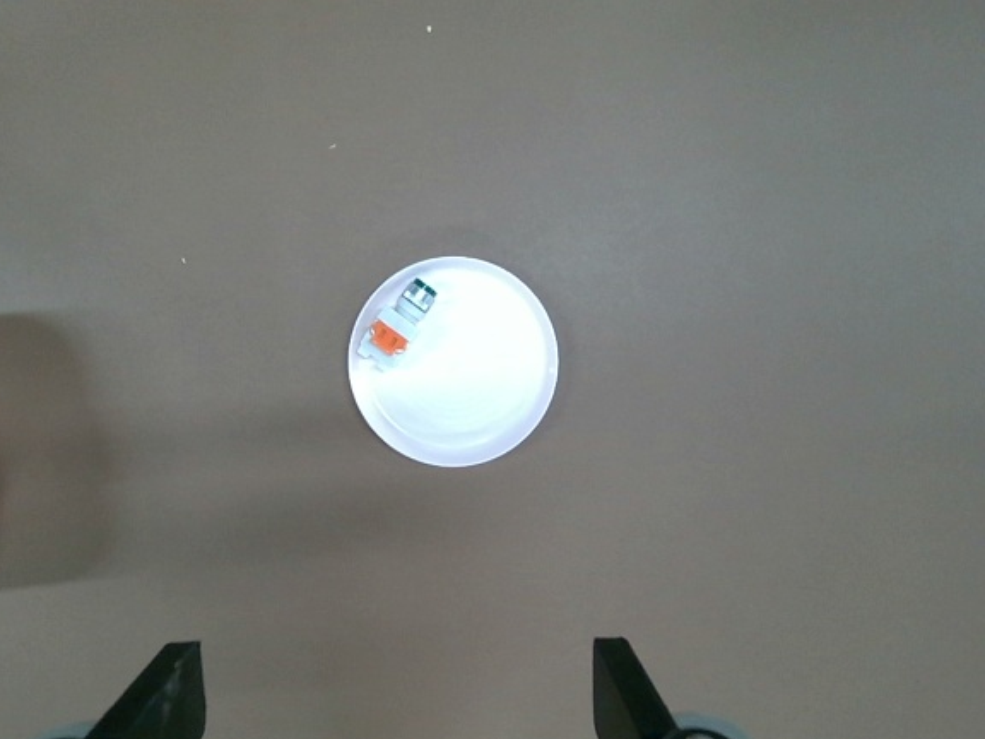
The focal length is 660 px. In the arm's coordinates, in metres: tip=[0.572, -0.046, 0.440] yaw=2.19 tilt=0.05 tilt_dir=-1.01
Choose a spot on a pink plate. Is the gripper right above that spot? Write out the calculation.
Pink plate: at (479, 409)
Going straight down, the gripper lands at: (447, 421)
Offset right in the picture ~ 0.029 m
Offset up in the picture ~ 0.010 m
Picture right, in the arm's axes = (cos(yaw), sin(yaw)) = (cos(2.19), sin(2.19)) = (-0.580, 0.814)
Picture up, in the arm's axes = (-sin(yaw), cos(yaw)) = (-0.814, -0.580)
Move = offset right * picture right + offset up * picture up = 0.029 * (-0.580, 0.814) + 0.010 * (-0.814, -0.580) = (-0.025, 0.018) m
Target = tip + move = (0.572, -0.046) + (-0.025, 0.018) = (0.547, -0.028) m
Distance to move = sqrt((-0.025)**2 + 0.018**2) = 0.031 m
Lined up (within 0.02 m)? 0.031 >= 0.02, so no
